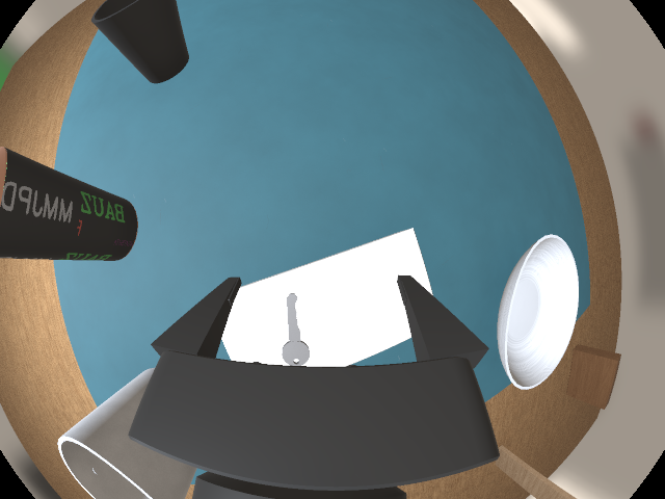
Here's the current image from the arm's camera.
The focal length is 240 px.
Judging by depth only, is the can near (81, 215) nearer to the viewer than the surface at (304, 48)? Answer yes or no.
Yes
What's the range from the camera to the key near (294, 341)?
5.7 in
Figure out whether the bowl near (537, 312) or the box near (329, 306) is nearer the camera.
The box
